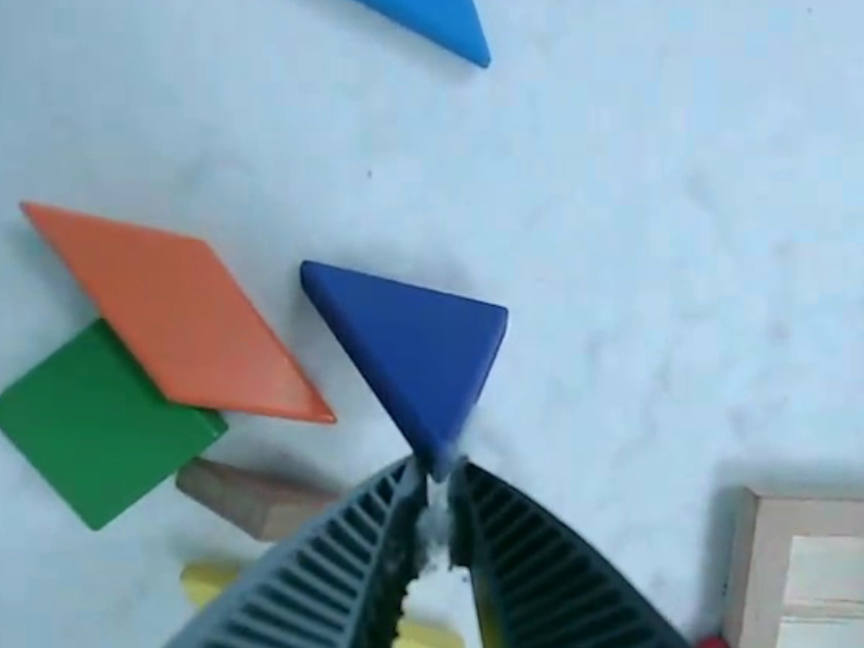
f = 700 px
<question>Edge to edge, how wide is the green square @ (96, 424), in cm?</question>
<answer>Probably around 3.4 centimetres.</answer>
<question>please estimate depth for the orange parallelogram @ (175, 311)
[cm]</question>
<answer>It's about 14.1 centimetres away.</answer>
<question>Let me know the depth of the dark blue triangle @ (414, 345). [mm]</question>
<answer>About 139 millimetres from the camera.</answer>
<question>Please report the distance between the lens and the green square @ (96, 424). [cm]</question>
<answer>14.7 centimetres, roughly.</answer>
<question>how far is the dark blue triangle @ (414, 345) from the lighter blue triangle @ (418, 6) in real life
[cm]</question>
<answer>I'd say 6.8 centimetres.</answer>
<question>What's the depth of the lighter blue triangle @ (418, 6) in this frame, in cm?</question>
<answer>14.0 centimetres.</answer>
